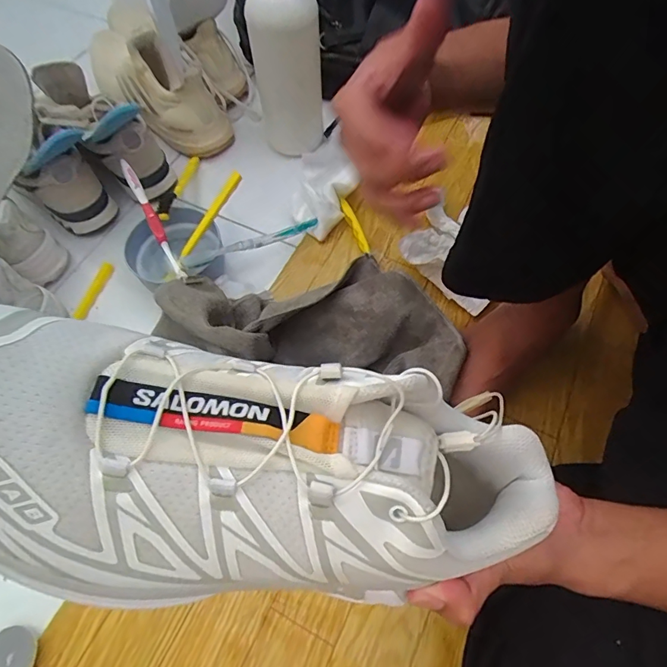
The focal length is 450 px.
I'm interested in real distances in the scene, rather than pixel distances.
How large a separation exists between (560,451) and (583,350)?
120 millimetres

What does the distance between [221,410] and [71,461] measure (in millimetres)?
51

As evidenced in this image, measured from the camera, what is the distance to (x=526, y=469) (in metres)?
0.21

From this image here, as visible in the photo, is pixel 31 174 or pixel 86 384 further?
pixel 31 174

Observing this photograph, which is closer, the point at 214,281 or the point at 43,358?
the point at 43,358

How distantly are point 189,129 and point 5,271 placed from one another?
0.997ft

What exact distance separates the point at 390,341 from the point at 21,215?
45.3 centimetres

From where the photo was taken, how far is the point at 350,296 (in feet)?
1.71

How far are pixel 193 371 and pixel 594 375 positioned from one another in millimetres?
479

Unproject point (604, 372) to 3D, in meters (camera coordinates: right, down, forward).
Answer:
(0.302, 0.043, 0.507)

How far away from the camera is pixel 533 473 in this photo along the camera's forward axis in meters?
0.21

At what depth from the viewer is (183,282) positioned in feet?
1.62

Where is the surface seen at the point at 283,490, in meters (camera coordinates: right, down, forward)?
(-0.018, 0.056, 0.163)

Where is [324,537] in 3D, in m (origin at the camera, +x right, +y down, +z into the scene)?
(-0.003, 0.074, 0.164)

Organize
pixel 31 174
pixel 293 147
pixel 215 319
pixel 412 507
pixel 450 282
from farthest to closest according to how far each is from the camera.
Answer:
pixel 293 147 > pixel 31 174 > pixel 215 319 > pixel 450 282 > pixel 412 507

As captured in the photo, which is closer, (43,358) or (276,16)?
(43,358)

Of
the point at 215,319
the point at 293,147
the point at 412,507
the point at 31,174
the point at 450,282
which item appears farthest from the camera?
the point at 293,147

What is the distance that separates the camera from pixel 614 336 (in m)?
0.52

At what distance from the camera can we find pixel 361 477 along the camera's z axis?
16.0cm

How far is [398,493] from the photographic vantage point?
15.8 centimetres

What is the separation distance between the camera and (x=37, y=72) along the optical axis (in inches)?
21.25

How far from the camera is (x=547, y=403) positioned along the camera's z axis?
491 mm

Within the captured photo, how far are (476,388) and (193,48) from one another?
60.3 centimetres
